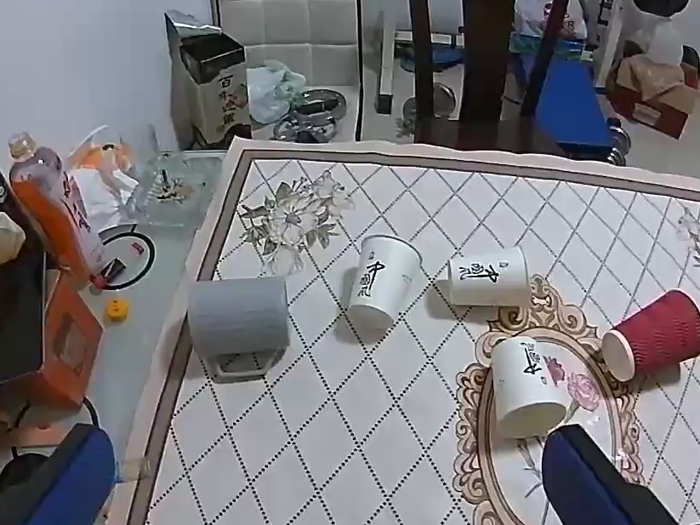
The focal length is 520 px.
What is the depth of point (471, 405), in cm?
53.7
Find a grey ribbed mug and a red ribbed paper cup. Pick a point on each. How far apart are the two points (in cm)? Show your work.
Grey ribbed mug: pixel (233, 314), depth: about 53.5 cm
Red ribbed paper cup: pixel (663, 333), depth: about 49.2 cm
Gap across the image: about 47.1 cm
Depth gap = 53.5 - 49.2 = 4.3 cm
Straight-line distance = sqrt(gap across the image^2 + depth gap^2) = sqrt(47.1^2 + 4.3^2) = 47.3 cm
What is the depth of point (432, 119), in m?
1.413
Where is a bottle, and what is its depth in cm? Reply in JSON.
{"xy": [48, 195], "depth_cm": 54.8}
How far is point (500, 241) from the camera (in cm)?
67.5
